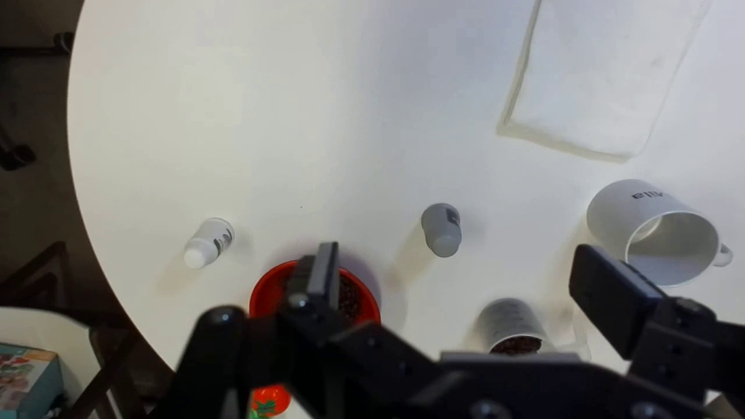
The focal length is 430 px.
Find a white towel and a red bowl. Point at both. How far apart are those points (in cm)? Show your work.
White towel: pixel (609, 44), depth ≈ 42.1 cm
Red bowl: pixel (268, 293), depth ≈ 54.5 cm
Gap in the image plane ≈ 45.4 cm
Depth gap = 54.5 − 42.1 = 12.4 cm
Straight-line distance = √(gap in the image plane² + depth gap²) = √(45.4² + 12.4²) = 47.1 cm
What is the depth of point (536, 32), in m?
0.431
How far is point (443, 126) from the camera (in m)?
0.479
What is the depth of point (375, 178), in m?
0.508
